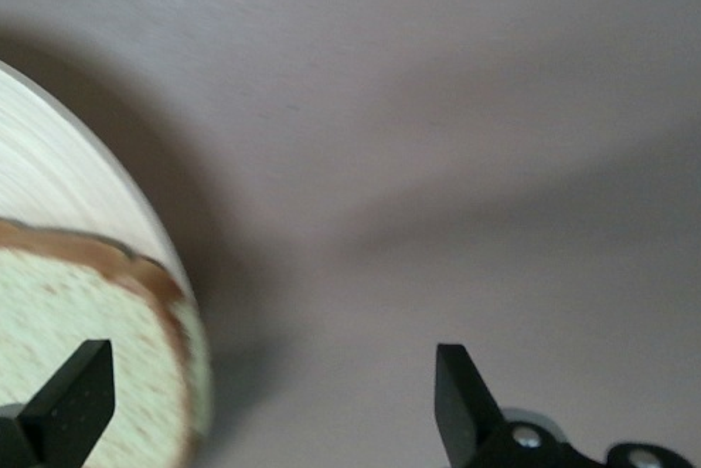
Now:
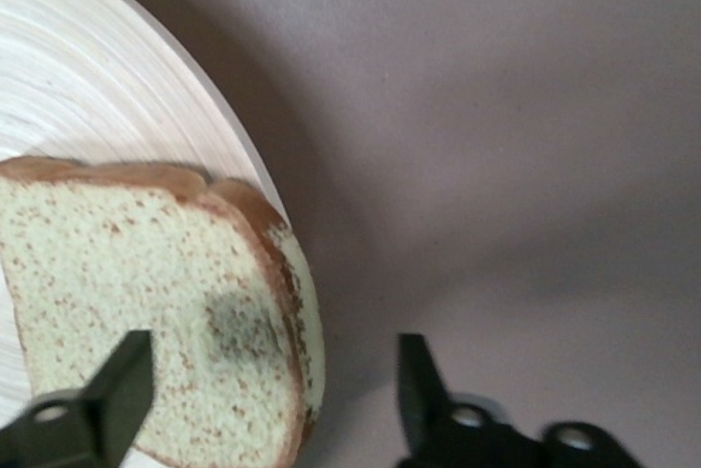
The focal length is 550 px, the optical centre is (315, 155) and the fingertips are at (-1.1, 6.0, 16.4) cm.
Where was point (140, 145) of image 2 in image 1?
[73, 217]
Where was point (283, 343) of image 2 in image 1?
[178, 387]
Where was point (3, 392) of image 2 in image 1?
out of view
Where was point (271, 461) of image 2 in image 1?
out of view
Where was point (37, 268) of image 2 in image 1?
out of view
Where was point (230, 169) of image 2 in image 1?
[146, 250]
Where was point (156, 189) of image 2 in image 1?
[86, 266]
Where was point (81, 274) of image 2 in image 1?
[19, 319]
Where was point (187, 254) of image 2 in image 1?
[108, 317]
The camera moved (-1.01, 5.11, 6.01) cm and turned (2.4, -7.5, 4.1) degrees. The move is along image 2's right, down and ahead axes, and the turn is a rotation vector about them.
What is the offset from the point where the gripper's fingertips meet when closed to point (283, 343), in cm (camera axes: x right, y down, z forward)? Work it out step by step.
Same point in image 1: (178, 387)
Lens distortion: small
With the camera's turn undone = (178, 387) rotated by (-2.4, 7.5, -4.1) degrees = (268, 416)
Disparity in y = 416 - 343 = 73 px
Pixels from centre = 416 - 155 = 261 px
Depth = (focal length * move down - pixels from centre * move ahead) / disparity = (550 * 5.11 - 261 * 6.01) / 73 = (2810.5 - 1568.61) / 73 = 1241.89 / 73 = 17.0 cm
Right of the camera = (x - centre x) * depth / focal length = (283 - 315) * 17.0 / 550 = -1.0 cm
Down from the camera = (y - centre y) * depth / focal length = (343 - 155) * 17.0 / 550 = 5.8 cm
From the fingertips = (right, down, depth) - fingertips = (-1.0, 5.8, 17.0) - (-1.1, 6.0, 16.4) = (0.1, -0.2, 0.6) cm
Would the fingertips close on that exact spot? maybe
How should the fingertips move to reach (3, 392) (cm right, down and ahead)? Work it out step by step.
Same point in image 1: out of view, so can't triangulate
Depth ~ 26.5 cm
Right of the camera ~ -15.2 cm
Down from the camera ~ 11.5 cm
From the fingertips = (right, down, depth) - fingertips = (-15.2, 11.5, 26.5) - (-1.1, 6.0, 16.4) = (-14.1, 5.5, 10.1) cm
Would the fingertips close on that exact spot? no
